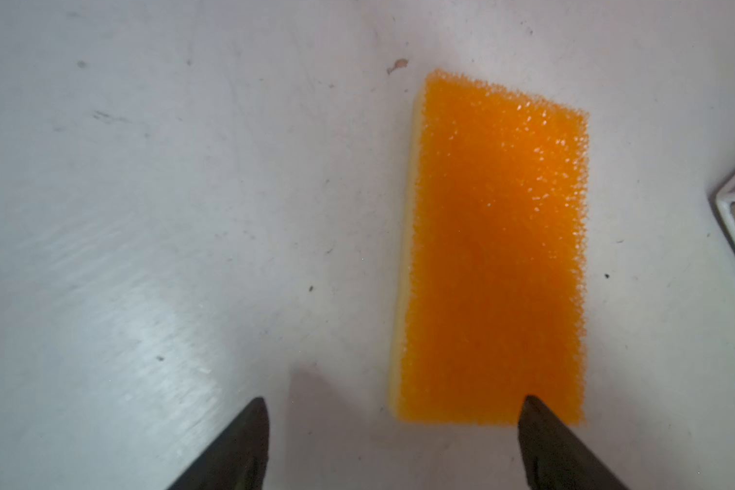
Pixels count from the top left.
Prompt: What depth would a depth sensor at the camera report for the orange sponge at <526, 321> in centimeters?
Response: 12.8 cm

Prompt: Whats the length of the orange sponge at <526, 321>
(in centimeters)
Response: 12.6 cm

